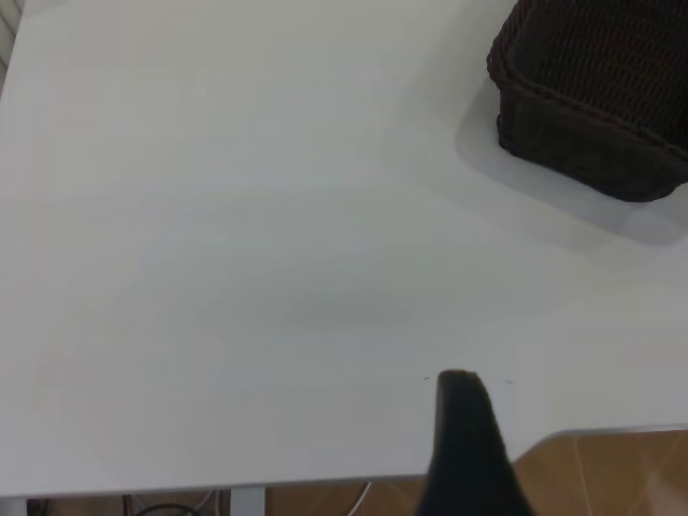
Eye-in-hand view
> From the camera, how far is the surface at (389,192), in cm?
Roughly 55.7 centimeters
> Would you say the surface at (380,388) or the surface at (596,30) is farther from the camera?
The surface at (596,30)
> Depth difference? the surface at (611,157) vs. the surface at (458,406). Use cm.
Roughly 39.3 centimeters
